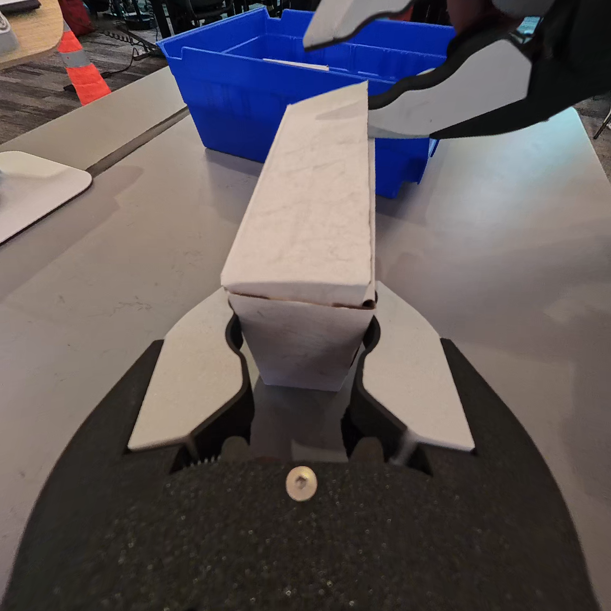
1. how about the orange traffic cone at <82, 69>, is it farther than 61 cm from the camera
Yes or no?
Yes.
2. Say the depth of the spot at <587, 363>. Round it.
18 cm.
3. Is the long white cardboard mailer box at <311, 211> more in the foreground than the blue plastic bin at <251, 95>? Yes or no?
Yes.
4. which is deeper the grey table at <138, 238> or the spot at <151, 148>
The spot at <151, 148>.
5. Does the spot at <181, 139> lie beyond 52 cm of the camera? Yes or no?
No.
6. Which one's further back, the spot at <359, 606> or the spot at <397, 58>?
The spot at <397, 58>.
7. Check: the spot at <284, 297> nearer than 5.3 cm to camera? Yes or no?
No.
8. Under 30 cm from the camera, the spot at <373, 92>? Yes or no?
Yes.
